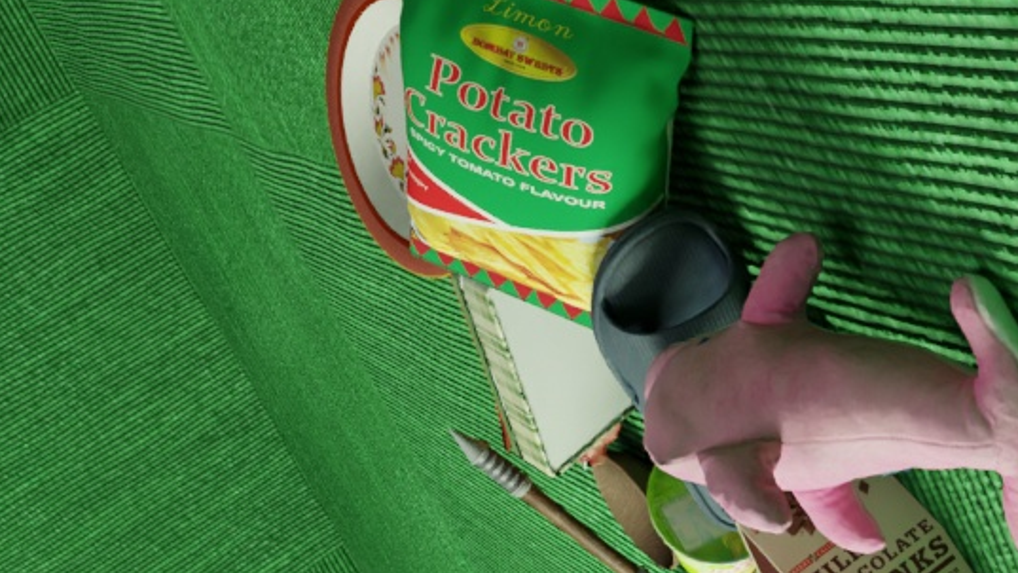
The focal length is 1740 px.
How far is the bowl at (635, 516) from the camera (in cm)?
146.2
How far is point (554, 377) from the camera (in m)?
1.239
